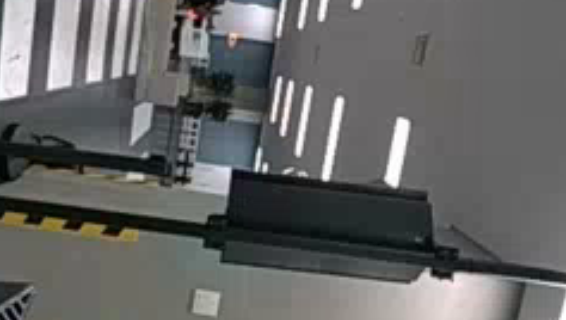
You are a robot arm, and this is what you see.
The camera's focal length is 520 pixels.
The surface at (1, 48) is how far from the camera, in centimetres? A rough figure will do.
235 centimetres

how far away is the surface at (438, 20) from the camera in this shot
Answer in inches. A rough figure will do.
164 inches

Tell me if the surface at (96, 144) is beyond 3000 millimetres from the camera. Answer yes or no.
Yes

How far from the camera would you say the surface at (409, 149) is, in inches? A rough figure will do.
171 inches

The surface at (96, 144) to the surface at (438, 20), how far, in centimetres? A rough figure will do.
319 centimetres

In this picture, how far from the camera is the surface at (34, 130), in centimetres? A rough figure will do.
302 centimetres

